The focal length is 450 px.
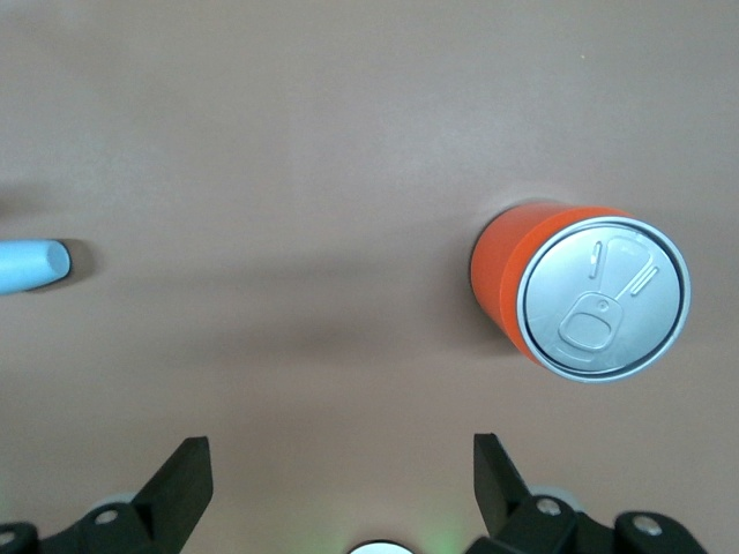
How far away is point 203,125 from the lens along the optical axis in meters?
0.607

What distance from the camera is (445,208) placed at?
0.615 m

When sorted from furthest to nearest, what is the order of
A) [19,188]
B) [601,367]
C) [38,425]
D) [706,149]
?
[38,425], [19,188], [706,149], [601,367]

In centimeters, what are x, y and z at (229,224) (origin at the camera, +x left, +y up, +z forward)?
(20.3, 7.7, 63.3)

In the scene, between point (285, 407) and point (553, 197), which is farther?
point (285, 407)

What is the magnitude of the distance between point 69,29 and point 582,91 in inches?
26.89

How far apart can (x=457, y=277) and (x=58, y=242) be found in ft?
1.846

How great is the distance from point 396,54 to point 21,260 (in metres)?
0.566

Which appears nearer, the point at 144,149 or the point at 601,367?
the point at 601,367

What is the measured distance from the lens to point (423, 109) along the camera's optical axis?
1.939ft

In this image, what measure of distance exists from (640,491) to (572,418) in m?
0.167

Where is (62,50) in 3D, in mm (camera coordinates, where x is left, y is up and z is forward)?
(416, 308, 596)

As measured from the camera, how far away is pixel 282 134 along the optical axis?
606 mm

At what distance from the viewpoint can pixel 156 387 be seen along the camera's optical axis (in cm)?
68.8

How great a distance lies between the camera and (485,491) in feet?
0.495

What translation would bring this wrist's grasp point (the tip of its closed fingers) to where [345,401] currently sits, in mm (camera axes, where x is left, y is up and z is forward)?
(30, -126, 515)

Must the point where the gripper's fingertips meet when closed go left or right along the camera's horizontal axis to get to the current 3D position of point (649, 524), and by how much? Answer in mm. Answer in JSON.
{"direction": "right", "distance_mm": 71}

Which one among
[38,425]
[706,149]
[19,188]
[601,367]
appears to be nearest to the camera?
[601,367]

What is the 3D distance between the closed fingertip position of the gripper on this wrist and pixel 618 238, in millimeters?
363

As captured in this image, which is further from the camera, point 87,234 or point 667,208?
point 87,234

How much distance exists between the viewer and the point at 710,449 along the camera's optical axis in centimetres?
66.6

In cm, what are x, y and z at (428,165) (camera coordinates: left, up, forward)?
(-7.7, 15.3, 60.5)

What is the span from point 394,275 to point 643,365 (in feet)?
1.058

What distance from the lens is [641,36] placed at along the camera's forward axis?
56.2 centimetres

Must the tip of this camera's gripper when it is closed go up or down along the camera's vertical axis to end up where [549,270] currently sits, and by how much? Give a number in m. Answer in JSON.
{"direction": "up", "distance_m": 0.068}

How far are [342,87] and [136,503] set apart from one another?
1.869 feet

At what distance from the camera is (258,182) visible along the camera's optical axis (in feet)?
2.033
